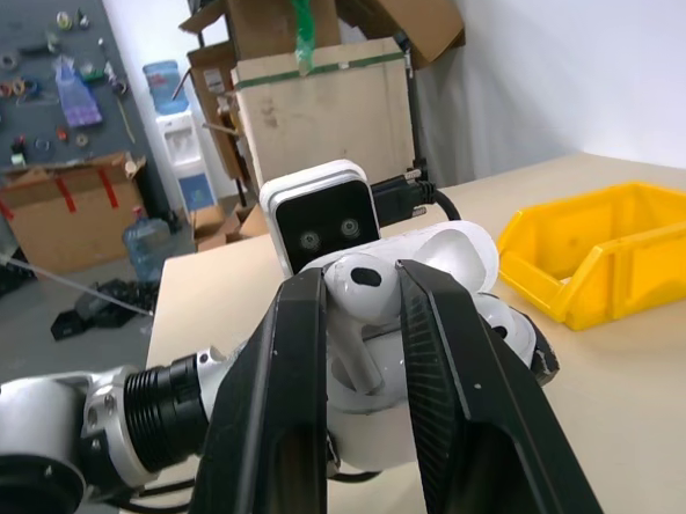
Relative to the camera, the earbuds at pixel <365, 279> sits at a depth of 0.10 m.
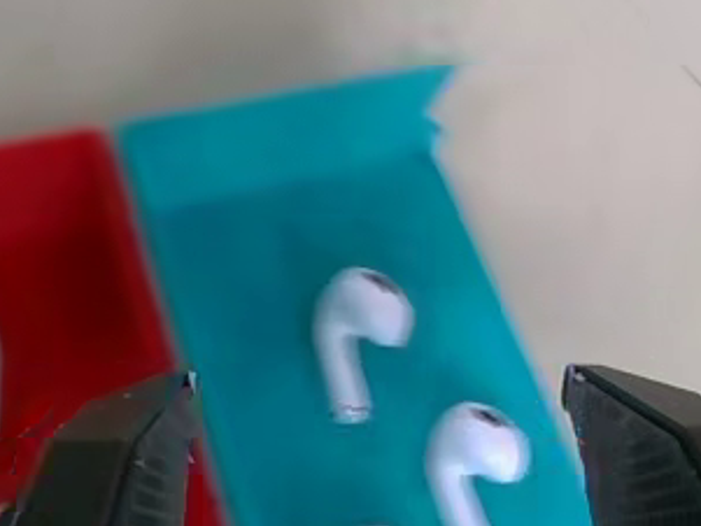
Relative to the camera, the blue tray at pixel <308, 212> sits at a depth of 0.22 m.
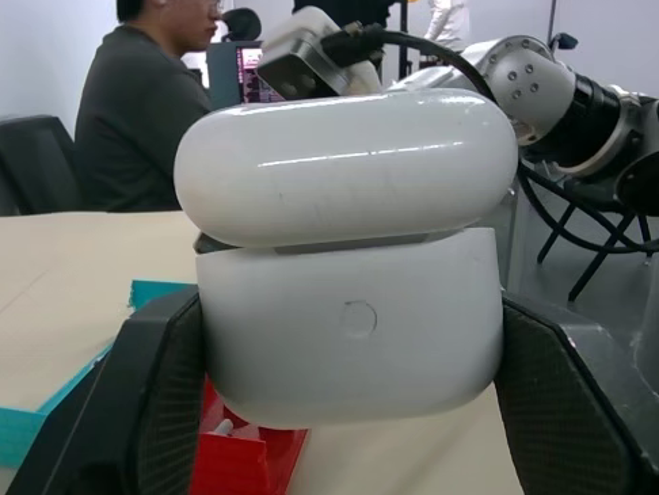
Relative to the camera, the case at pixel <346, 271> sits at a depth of 0.08 m.
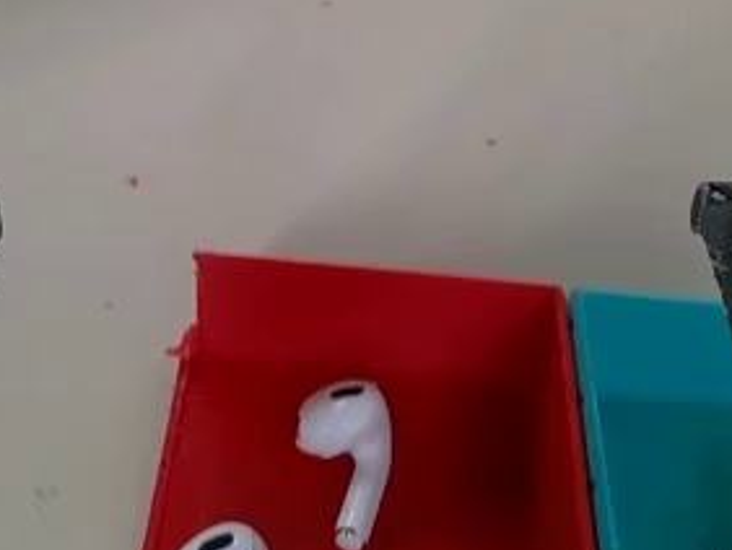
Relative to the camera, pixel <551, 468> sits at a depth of 0.19 m.
